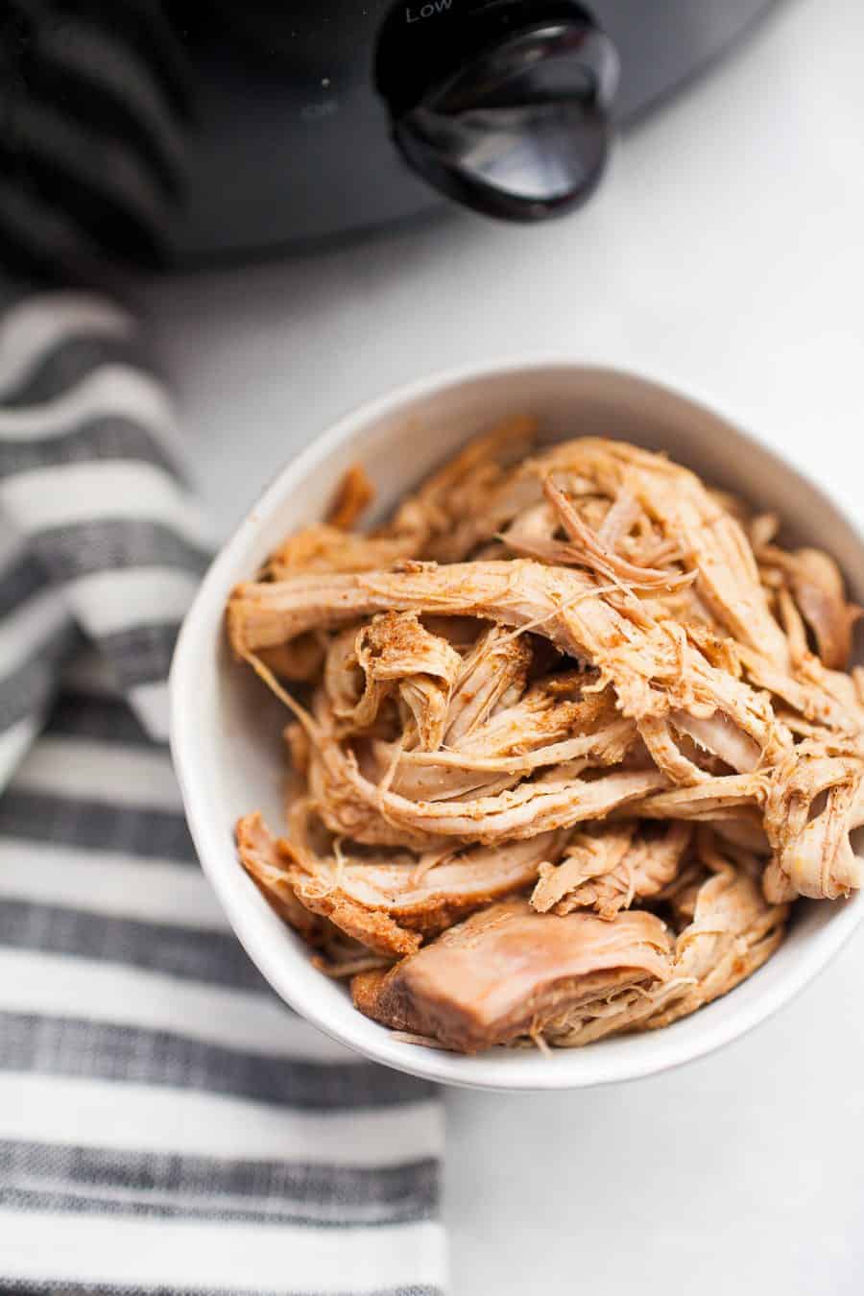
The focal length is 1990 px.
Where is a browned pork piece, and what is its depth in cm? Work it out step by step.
Pixel: (512, 974)
Endpoints: (356, 1006), (667, 939)
Size in the image = √((667 − 356)² + (1006 − 939)²) = 318 px
Real size ≈ 6.0 cm
Depth = focal length × real size / size in the image = 1990 × 6.0 / 318 = 37.5 cm
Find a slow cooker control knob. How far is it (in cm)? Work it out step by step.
Pixel: (515, 119)
Endpoints: (416, 171), (615, 67)
Size in the image = √((615 − 416)² + (171 − 67)²) = 225 px
Real size ≈ 4.7 cm
Depth = focal length × real size / size in the image = 1990 × 4.7 / 225 = 41.6 cm
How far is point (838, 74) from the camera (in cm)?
50.5
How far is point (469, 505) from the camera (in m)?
0.433
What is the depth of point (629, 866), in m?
0.395
